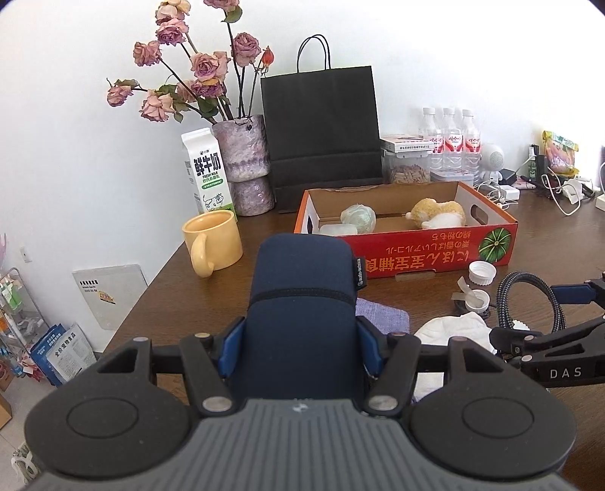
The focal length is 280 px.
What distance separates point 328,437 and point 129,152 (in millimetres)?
928

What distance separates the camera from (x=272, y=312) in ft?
0.427

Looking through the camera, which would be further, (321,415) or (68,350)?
(68,350)

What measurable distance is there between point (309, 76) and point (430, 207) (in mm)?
386

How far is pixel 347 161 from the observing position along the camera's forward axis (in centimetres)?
61.7

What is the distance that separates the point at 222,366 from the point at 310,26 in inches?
30.53

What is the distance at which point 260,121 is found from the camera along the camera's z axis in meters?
0.600

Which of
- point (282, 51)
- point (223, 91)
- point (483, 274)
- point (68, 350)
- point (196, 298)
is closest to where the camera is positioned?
point (483, 274)

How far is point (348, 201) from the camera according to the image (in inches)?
22.08

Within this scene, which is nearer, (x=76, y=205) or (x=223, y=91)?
(x=223, y=91)

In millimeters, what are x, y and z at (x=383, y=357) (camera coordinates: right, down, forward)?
(29, 37, 91)

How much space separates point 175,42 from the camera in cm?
39.0

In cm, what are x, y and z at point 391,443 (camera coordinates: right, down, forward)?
(1.8, 3.8, 4.5)

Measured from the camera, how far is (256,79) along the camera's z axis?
615 millimetres

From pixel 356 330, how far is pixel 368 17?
78.1cm

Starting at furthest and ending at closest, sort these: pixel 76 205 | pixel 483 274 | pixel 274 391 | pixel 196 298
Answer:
pixel 76 205
pixel 196 298
pixel 483 274
pixel 274 391

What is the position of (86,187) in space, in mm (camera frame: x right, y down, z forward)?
(-758, -228, 770)

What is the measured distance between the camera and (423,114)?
633mm

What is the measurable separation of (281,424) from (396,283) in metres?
0.339

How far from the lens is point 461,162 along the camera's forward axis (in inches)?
25.85

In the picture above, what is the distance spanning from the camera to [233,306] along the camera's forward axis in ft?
1.225

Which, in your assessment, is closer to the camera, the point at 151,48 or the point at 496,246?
the point at 496,246

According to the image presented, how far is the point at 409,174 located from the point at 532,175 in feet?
1.598
